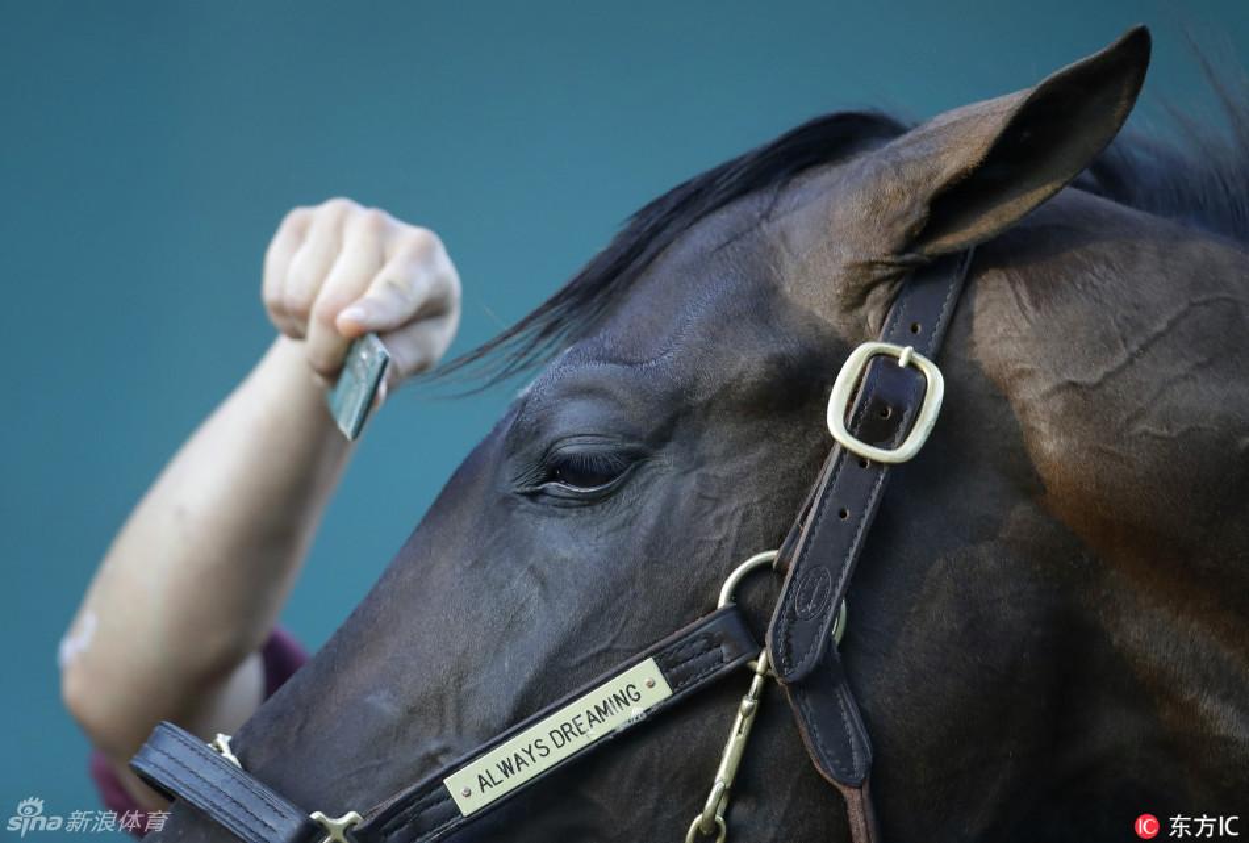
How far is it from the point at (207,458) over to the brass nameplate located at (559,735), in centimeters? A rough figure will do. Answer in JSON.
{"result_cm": 51}
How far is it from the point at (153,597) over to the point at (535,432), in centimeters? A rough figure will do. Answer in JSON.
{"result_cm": 47}
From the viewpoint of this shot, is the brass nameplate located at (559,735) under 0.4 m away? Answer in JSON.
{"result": false}
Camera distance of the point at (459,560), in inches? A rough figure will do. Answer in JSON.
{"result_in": 37}
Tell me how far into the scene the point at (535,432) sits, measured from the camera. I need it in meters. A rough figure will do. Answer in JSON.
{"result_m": 0.93}
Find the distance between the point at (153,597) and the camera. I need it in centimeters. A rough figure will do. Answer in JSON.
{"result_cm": 129}
